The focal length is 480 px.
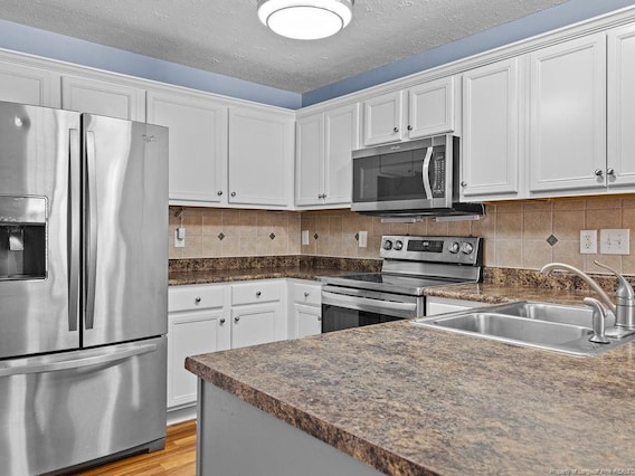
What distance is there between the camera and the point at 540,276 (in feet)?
8.78

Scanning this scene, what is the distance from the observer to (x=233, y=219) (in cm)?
382

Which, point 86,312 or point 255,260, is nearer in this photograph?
point 86,312

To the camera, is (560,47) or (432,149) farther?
(432,149)

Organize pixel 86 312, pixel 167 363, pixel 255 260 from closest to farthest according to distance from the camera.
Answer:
1. pixel 86 312
2. pixel 167 363
3. pixel 255 260

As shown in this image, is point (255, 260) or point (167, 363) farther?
point (255, 260)

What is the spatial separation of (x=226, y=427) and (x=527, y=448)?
64 centimetres

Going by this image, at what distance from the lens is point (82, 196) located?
2.29 meters

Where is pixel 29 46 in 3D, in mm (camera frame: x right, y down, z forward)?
(-1741, -1159, 2888)

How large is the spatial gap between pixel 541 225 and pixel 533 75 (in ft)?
2.69

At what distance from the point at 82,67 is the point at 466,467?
2.94 m

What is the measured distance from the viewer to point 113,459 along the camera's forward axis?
2.42 meters

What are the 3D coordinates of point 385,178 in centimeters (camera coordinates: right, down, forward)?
(44, -39, 311)

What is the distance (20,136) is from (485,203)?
2454mm

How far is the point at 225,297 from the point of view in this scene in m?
3.13

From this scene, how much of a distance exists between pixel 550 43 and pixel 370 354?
204 cm

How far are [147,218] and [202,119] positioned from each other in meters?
1.07

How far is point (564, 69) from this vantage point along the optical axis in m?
2.35

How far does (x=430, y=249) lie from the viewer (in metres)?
3.17

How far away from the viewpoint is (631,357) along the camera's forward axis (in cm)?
112

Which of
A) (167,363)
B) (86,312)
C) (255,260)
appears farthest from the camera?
(255,260)

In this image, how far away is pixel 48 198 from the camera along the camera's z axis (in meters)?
2.18

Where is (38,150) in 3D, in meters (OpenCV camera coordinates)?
(-1.26, -0.40, 2.16)
